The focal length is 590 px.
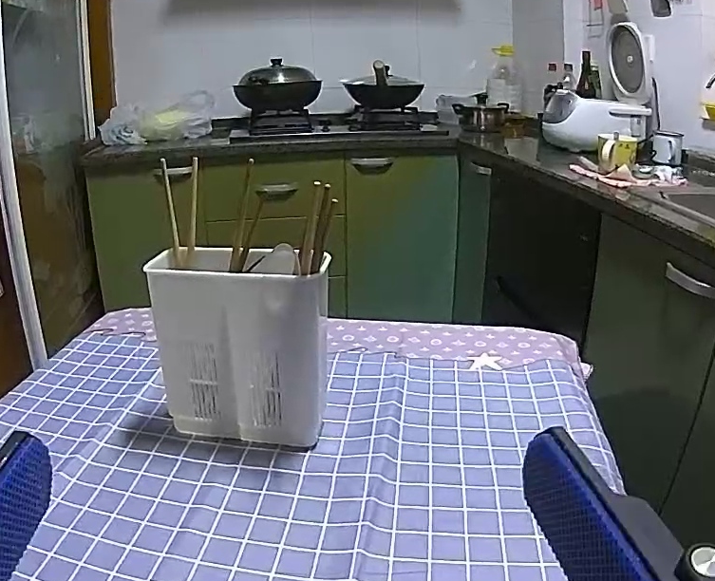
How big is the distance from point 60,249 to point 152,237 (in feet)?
1.190

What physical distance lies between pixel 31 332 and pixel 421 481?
1.267 meters

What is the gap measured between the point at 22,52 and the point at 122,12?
93.2 cm

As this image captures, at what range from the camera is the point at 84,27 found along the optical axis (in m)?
1.788

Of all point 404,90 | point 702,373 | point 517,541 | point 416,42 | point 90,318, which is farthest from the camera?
point 416,42

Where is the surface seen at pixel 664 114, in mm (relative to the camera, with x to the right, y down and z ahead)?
(981, -538, 1603)

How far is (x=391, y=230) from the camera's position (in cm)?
204.5

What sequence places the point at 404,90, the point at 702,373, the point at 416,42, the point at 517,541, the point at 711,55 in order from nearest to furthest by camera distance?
the point at 517,541 → the point at 702,373 → the point at 711,55 → the point at 404,90 → the point at 416,42

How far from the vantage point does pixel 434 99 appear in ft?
7.981

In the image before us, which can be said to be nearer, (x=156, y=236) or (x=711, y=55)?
(x=711, y=55)

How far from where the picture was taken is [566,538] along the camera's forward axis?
96 millimetres

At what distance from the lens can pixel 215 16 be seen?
2153 millimetres

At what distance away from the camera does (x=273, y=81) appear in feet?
6.422

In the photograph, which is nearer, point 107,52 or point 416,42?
point 107,52

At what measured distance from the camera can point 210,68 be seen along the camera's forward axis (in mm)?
2225

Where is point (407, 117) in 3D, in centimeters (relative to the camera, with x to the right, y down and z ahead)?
(19.7, -64.1, 211.1)

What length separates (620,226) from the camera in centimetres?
107.9

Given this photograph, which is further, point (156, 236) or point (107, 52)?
point (107, 52)

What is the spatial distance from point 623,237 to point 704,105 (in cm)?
73.1

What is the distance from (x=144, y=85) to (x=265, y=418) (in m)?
2.114

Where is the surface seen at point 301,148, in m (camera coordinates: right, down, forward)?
(-0.179, -0.468, 1.884)

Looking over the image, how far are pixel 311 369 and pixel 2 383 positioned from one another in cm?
140.3

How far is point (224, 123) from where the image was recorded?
2.216 metres
